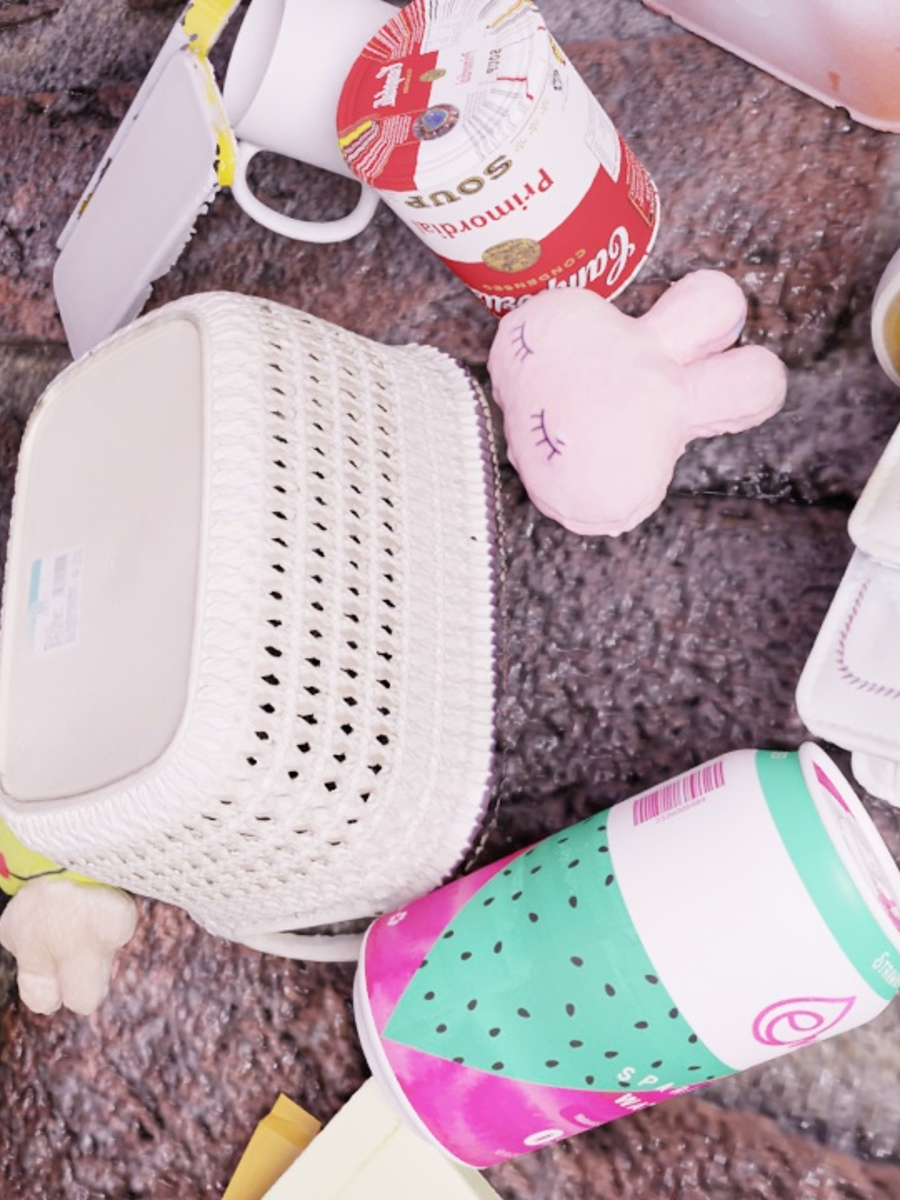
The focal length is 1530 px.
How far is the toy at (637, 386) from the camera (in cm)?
58.1
